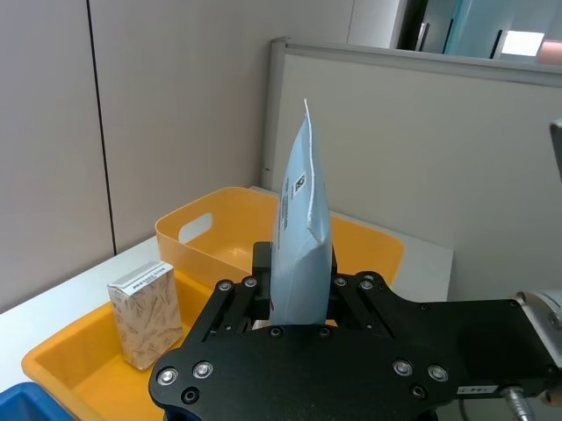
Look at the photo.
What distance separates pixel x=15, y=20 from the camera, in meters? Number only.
0.315

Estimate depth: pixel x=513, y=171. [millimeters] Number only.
565

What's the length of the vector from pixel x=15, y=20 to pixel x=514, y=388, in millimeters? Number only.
460

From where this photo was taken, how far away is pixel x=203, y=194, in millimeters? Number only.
675

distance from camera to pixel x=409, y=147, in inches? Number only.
25.0

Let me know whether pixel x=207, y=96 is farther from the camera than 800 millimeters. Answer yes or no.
no

